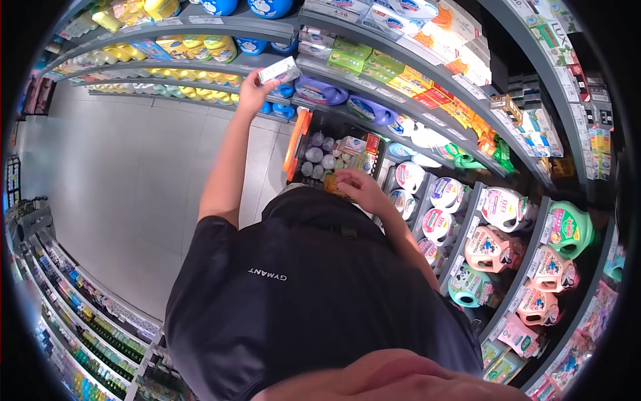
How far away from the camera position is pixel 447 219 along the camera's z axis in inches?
37.56

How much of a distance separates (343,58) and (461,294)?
1.034m

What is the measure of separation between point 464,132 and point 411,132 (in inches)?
12.32

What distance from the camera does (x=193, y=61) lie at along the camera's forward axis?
570mm

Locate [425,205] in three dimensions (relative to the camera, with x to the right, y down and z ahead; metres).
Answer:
(0.637, 0.039, 1.101)

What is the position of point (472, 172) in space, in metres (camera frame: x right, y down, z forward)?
(1.015, -0.170, 1.064)

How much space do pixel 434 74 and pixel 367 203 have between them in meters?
0.337

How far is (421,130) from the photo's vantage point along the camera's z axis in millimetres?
879

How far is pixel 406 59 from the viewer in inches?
12.79

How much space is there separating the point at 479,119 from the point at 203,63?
1111 mm

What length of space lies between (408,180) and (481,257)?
77.9cm

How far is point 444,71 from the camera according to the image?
319mm

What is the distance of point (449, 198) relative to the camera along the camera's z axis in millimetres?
943

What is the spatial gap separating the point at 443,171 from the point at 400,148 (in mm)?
389

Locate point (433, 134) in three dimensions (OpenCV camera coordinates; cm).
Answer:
(58.6, -32.4, 88.9)

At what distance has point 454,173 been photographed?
4.039 feet

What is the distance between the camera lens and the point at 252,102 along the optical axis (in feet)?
1.366

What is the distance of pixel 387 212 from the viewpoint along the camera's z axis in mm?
434
